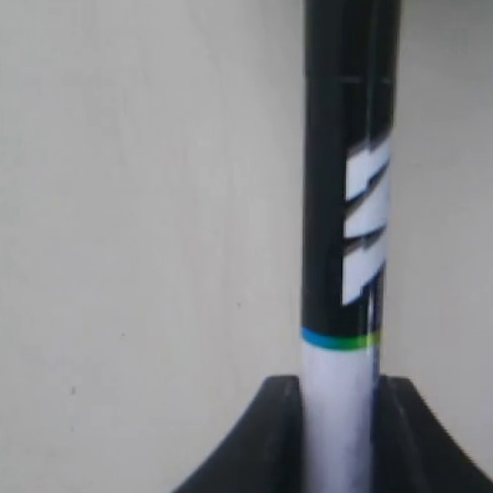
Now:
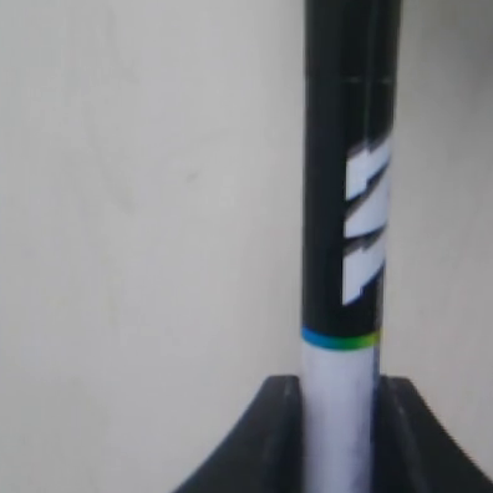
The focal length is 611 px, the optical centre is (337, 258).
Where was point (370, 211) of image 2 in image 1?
moved
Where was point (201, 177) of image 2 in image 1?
out of view
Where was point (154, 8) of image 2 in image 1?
out of view
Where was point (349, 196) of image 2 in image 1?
moved
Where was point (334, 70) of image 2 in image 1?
moved
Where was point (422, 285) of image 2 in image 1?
out of view
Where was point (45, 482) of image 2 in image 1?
out of view
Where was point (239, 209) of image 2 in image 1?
out of view
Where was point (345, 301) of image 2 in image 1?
moved
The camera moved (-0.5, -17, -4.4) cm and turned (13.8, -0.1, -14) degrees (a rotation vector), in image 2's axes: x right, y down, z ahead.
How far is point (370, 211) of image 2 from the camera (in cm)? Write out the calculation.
Match in image 1: it moved, so can't triangulate
Depth by eye ≈ 9.0 cm
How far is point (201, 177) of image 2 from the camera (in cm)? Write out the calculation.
Match in image 1: out of view, so can't triangulate
Depth by eye ≈ 15.9 cm
